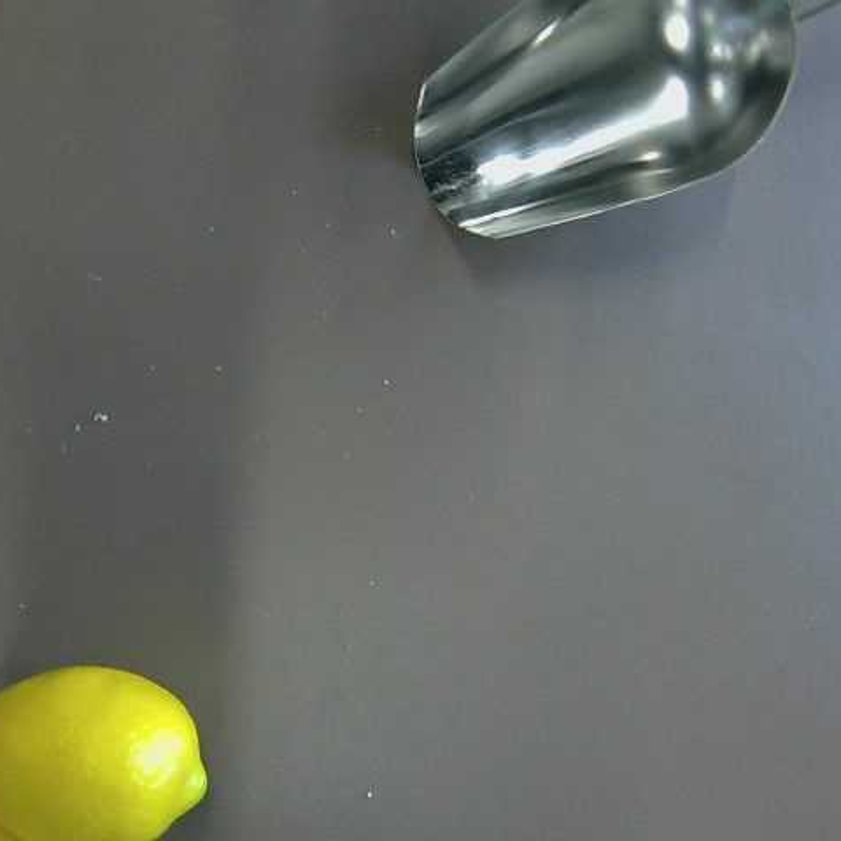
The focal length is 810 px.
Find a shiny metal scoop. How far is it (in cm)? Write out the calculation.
Location: (586, 106)
Opposite edges: (417, 118), (773, 118)
Apparent size = 773 - 417 = 356 px
Physical size ≈ 13.7 cm
Distance from the camera = focal length * physical size / apparent size = 810 * 13.7 / 356 = 31.2 cm
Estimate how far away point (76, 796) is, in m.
0.286
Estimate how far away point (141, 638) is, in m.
0.345
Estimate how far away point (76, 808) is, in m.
0.285
